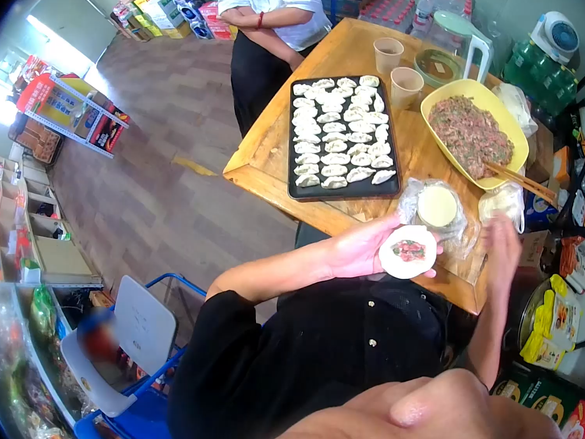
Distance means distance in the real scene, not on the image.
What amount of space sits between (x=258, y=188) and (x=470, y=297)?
0.53 meters

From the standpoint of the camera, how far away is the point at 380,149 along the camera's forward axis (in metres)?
0.46

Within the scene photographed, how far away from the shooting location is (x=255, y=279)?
0.37 meters

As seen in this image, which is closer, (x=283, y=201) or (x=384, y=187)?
(x=384, y=187)

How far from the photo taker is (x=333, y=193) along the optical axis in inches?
19.01

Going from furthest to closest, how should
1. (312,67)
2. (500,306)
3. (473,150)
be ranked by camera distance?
(312,67), (473,150), (500,306)

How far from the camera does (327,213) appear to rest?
479 millimetres

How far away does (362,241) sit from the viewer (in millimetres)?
284

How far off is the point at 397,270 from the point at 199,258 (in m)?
1.15

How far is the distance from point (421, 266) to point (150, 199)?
1.58 metres

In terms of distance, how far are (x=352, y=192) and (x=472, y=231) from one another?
27.6 cm

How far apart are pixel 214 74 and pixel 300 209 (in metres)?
1.65

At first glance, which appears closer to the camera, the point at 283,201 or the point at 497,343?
the point at 497,343

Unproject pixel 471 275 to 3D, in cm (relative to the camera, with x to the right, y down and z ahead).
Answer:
(37.6, 11.6, 39.1)

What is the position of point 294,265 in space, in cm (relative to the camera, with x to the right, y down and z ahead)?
(0.2, 6.6, 34.5)

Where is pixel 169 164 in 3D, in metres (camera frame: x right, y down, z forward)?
(-0.815, -0.365, 1.408)

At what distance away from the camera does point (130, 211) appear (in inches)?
55.61

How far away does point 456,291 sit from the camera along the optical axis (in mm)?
392

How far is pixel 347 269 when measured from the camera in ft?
1.01

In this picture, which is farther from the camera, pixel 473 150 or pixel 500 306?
pixel 473 150

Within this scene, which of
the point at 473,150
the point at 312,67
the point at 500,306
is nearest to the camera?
the point at 500,306

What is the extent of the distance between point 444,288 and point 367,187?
264 millimetres

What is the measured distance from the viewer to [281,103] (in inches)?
21.52
